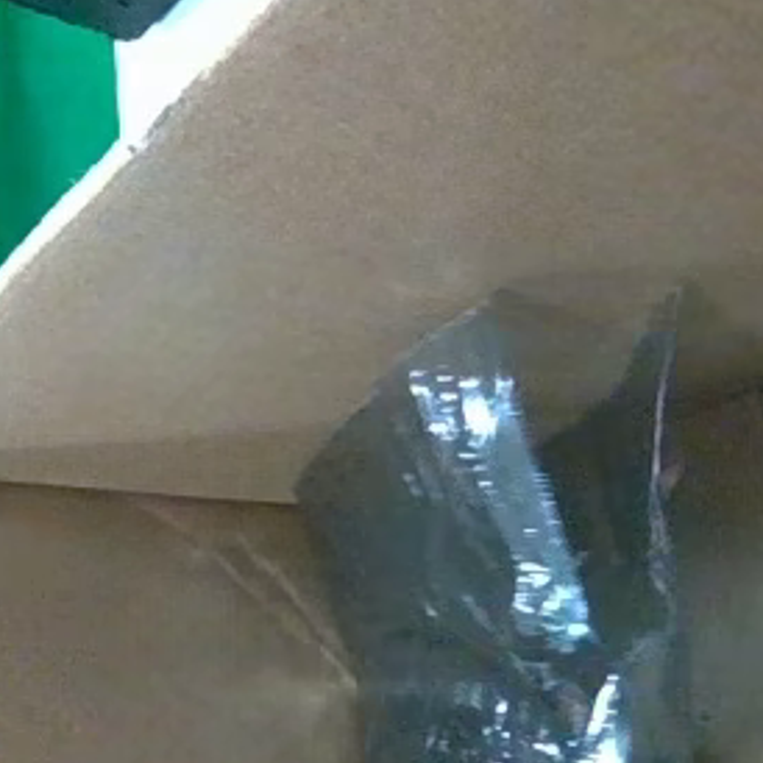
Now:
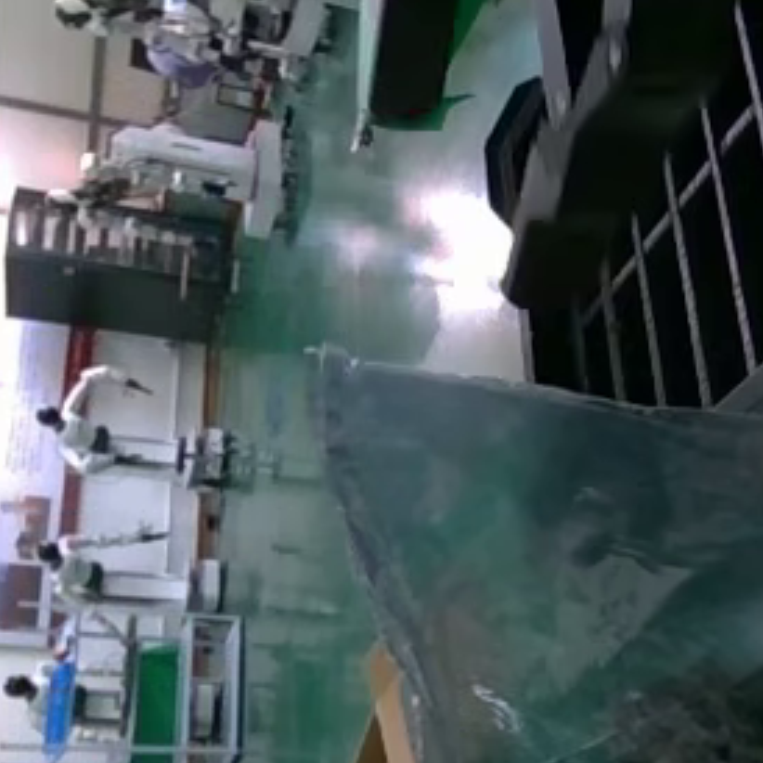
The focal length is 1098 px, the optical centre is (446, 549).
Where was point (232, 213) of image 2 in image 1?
out of view
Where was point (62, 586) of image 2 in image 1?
out of view
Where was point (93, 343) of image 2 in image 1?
out of view
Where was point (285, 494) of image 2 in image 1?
out of view
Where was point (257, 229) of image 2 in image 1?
out of view
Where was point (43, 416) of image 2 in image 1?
out of view
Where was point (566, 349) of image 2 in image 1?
out of view
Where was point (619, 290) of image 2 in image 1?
out of view
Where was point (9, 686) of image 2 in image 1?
out of view
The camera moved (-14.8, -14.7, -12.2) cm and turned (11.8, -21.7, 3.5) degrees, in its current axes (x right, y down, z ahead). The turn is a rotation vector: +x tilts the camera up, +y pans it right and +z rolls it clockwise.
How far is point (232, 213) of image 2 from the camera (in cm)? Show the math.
Same point in image 1: out of view, so can't triangulate
Estimated depth ≈ 756.3 cm
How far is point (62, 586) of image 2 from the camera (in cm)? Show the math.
Same point in image 1: out of view, so can't triangulate
Estimated depth ≈ 693.8 cm
